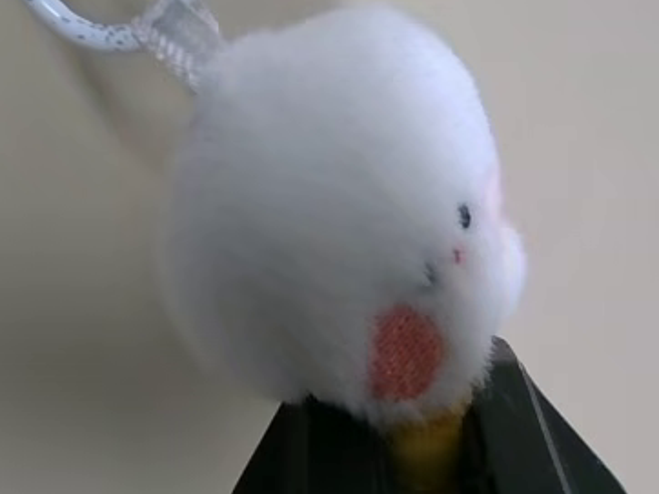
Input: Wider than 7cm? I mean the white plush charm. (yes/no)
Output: No
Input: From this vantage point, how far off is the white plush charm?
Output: Its depth is about 6.5cm.
